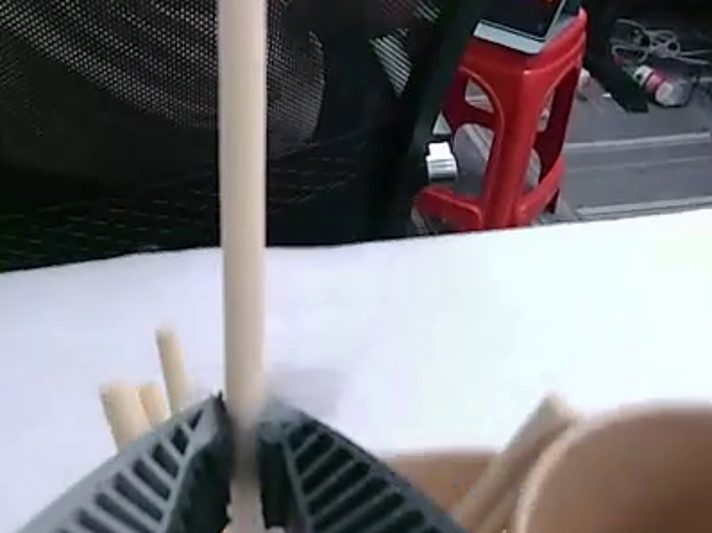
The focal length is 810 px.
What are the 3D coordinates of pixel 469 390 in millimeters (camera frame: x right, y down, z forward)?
(50, 55, 374)

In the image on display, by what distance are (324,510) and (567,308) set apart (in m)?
0.32

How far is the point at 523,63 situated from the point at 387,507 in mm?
1062

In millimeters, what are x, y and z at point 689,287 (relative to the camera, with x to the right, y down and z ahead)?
(163, 10, 426)

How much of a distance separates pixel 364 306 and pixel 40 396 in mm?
150

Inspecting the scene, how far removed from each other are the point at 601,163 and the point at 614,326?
1.28 meters

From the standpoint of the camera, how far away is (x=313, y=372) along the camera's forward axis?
35.8 cm

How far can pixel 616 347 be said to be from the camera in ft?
1.30

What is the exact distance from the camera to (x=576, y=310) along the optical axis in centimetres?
40.5

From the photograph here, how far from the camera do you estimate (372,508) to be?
10.2 cm

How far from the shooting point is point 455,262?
0.41m

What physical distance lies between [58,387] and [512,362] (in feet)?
0.66

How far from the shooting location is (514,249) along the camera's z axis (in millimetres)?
424

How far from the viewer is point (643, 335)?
0.40 meters

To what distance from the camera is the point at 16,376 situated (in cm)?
33.7

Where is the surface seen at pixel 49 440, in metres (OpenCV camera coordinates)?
(-0.124, 0.071, 0.322)

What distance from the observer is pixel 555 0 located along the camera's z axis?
1.13 metres
